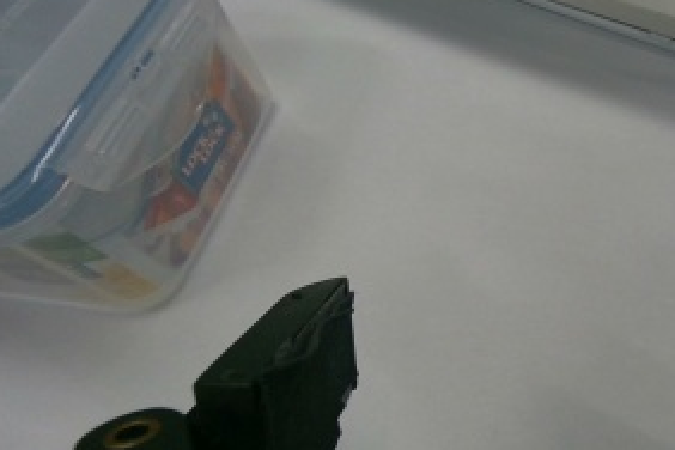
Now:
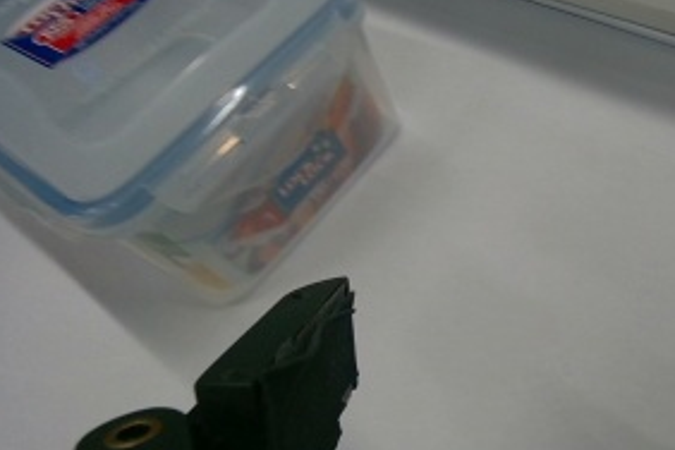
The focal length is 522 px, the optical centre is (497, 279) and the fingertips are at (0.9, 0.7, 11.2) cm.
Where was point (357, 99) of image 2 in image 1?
[231, 70]
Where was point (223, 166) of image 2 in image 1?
[127, 138]
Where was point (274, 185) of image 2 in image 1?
[176, 163]
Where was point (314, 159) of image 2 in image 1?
[208, 133]
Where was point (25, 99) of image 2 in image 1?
out of view
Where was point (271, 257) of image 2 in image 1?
[191, 246]
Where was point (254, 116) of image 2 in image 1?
[144, 82]
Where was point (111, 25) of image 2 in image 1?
out of view
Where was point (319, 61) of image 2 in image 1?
[190, 24]
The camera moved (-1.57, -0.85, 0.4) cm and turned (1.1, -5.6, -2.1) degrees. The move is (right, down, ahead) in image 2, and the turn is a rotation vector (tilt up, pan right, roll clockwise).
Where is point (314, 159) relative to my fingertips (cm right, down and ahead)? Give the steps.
Same point in image 1: (208, 133)
Lens distortion: small
Without the rotation = (208, 133) rotated by (-1.1, 5.6, 2.1) degrees = (278, 141)
Disparity in x = 278 - 314 = -36 px
Pixels from centre = 278 - 497 = -219 px
Depth = (focal length * move right - pixels from centre * move ahead) / disparity = (522 * (-1.57) - (-219) * 0.4) / (-36) = (-819.54 - (-87.6)) / (-36) = -731.94 / (-36) = 20.3 cm
Right of the camera = (x - centre x) * depth / focal length = (314 - 497) * 20.3 / 522 = -7.1 cm
Down from the camera = (y - centre y) * depth / focal length = (159 - 279) * 20.3 / 522 = -4.7 cm
From the fingertips = (right, down, depth) - fingertips = (-7.1, -4.7, 20.3) - (0.9, 0.7, 11.2) = (-8.0, -5.4, 9.1) cm
Would closing now pinch that exact spot? no
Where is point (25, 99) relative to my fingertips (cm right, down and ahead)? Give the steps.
Same point in image 1: out of view, so can't triangulate
Depth ~ 17.4 cm
Right of the camera ~ -15.9 cm
Down from the camera ~ -6.1 cm
From the fingertips = (right, down, depth) - fingertips = (-15.9, -6.1, 17.4) - (0.9, 0.7, 11.2) = (-16.8, -6.8, 6.2) cm
Would closing now pinch that exact spot? no
